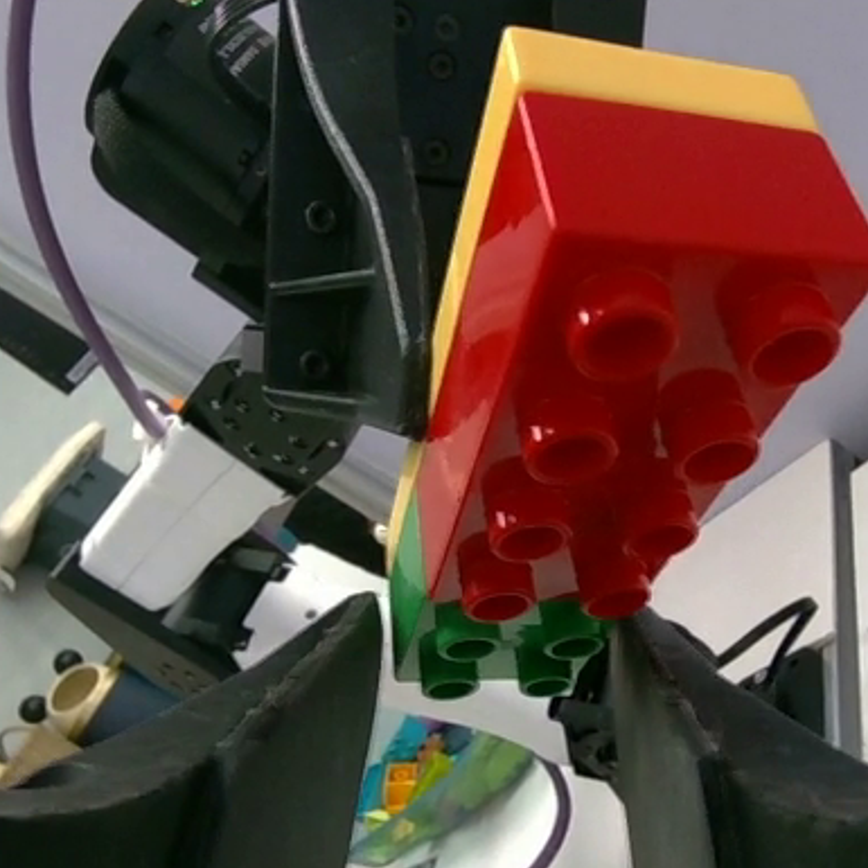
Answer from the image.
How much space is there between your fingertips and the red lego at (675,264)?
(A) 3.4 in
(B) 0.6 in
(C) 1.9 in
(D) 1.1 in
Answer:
(A)
